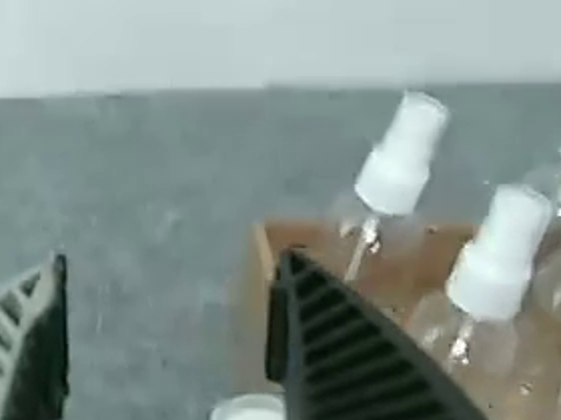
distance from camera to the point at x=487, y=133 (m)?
0.524 meters
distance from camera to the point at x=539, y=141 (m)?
0.520 meters
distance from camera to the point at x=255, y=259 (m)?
0.384 meters
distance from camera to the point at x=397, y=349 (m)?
0.106 meters
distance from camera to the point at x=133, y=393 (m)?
0.353 meters
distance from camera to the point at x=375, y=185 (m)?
0.331 meters
